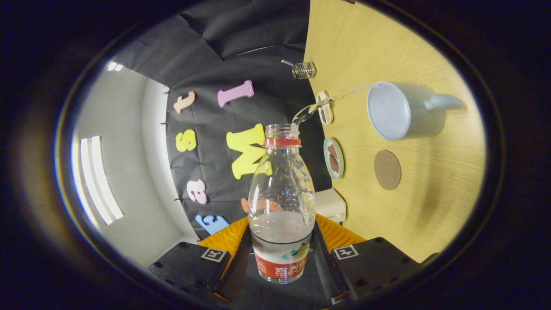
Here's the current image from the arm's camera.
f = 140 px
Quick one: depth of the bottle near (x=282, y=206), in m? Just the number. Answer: 0.092
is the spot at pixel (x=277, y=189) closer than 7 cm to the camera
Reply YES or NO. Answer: NO.
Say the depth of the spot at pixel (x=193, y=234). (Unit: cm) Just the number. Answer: 118.9
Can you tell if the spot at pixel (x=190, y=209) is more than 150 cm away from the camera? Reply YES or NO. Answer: NO.
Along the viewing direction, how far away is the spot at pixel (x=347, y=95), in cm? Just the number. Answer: 30.9
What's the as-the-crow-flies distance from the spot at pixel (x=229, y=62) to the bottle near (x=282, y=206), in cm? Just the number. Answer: 125.6
